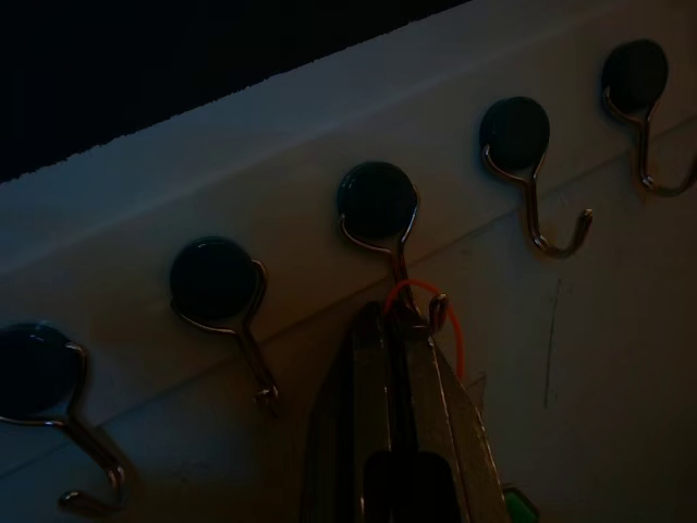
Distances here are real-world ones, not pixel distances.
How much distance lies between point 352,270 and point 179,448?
5.8cm

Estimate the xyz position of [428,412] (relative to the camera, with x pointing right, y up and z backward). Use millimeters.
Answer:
(13, -25, -73)

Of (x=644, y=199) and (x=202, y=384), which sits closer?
(x=202, y=384)

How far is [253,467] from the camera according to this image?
0.353 feet

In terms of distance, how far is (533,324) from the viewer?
0.445ft

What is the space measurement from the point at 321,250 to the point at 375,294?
1.7 centimetres

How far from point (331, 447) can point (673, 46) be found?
0.155 metres

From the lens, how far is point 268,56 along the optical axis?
10.2 centimetres

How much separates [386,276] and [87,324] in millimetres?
69

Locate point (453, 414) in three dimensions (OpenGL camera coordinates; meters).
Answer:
(0.017, -0.025, -0.073)

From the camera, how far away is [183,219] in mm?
96

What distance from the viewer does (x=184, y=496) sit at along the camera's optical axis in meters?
0.103

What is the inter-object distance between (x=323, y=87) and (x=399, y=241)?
0.136ft

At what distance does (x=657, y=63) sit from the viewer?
4.97 inches

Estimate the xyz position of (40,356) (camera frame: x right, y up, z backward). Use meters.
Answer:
(-0.063, -0.019, -0.088)

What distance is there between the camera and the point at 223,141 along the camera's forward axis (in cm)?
9.8

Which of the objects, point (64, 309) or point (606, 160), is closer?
point (64, 309)

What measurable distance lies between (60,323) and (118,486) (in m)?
0.039

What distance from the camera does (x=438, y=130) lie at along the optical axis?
112mm

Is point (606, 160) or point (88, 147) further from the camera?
point (606, 160)

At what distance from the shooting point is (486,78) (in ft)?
0.377

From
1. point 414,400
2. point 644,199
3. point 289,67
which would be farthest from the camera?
point 644,199

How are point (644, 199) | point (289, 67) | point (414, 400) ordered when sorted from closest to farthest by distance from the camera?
1. point (414, 400)
2. point (289, 67)
3. point (644, 199)
